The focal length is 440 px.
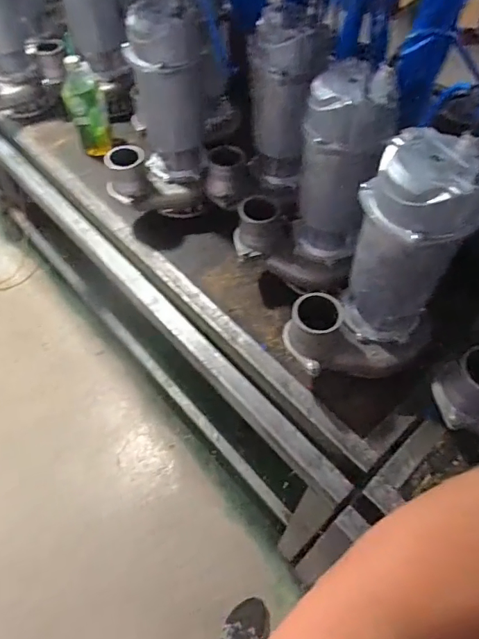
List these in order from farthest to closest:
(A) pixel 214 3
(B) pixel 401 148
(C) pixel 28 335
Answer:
(C) pixel 28 335, (A) pixel 214 3, (B) pixel 401 148

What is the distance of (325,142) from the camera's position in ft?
2.001

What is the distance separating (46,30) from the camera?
133.1cm

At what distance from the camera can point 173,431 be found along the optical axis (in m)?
1.536

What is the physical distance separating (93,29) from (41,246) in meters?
0.962

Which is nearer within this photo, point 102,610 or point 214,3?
point 214,3

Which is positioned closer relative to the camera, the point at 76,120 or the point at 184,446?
the point at 76,120

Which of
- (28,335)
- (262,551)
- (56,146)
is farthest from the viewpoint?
(28,335)

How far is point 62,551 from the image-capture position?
1393 millimetres

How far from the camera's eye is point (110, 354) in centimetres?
168.2

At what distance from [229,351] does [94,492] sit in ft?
3.034

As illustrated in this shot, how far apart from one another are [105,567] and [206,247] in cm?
107.8

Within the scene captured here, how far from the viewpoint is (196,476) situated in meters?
1.467

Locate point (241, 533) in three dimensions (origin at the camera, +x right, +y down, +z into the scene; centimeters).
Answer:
(0.7, 65.7, 135.0)

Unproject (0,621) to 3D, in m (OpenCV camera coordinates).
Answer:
(-0.729, 0.920, 1.343)

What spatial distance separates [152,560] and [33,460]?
22.05 inches

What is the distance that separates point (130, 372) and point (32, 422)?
15.99 inches

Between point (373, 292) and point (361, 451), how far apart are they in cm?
25.7

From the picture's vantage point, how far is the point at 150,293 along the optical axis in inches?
34.10

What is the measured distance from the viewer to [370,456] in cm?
69.4

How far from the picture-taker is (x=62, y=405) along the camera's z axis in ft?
5.316

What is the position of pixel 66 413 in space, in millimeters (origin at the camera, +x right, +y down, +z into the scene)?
(-631, 343, 1604)

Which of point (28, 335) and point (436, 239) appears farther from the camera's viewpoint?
point (28, 335)
